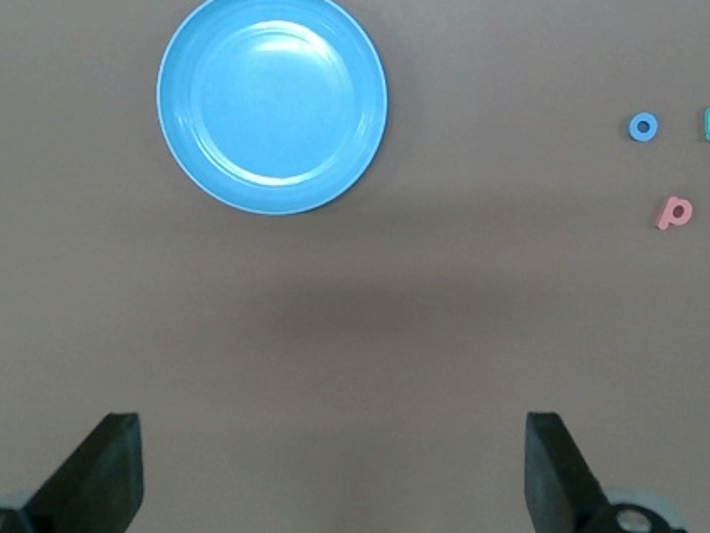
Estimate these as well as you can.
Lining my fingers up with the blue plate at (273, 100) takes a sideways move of 82 mm left.
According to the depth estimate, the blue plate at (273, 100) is 576 mm from the camera.
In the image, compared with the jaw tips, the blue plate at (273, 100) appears higher.
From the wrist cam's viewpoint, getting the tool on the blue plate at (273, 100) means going up.
